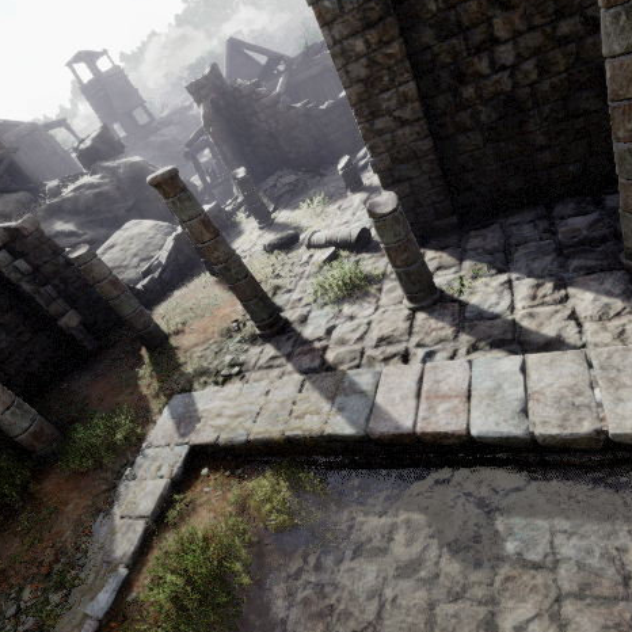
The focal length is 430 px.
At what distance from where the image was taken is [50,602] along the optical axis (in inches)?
238

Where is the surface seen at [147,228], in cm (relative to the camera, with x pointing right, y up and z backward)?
(-735, 383, -1901)

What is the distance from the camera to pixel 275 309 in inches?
377

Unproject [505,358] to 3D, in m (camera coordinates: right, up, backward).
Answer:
(2.51, -0.56, -5.72)

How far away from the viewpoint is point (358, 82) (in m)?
8.20

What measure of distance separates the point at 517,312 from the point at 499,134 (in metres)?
3.86

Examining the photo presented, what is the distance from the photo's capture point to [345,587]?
499 centimetres

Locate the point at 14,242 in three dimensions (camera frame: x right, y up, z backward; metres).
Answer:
(-7.68, 1.89, -11.14)

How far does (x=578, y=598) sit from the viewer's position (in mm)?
3955

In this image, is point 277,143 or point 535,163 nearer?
point 535,163

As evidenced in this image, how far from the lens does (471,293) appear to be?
302 inches

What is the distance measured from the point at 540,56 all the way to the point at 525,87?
0.50 metres

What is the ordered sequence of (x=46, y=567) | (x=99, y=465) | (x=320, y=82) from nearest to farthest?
1. (x=46, y=567)
2. (x=99, y=465)
3. (x=320, y=82)

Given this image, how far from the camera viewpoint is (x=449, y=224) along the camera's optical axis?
960 centimetres

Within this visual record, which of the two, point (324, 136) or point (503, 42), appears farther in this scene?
point (324, 136)

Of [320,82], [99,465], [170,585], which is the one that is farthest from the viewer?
[320,82]

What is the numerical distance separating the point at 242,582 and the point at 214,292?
859 centimetres

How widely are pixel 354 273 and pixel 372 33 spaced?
4.63 meters

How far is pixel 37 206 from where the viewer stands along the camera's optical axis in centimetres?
2269

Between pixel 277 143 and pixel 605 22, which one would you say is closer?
pixel 605 22

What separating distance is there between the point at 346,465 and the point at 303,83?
23091 millimetres

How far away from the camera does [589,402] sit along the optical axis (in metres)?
4.74

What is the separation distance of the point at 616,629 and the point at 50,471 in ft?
29.3
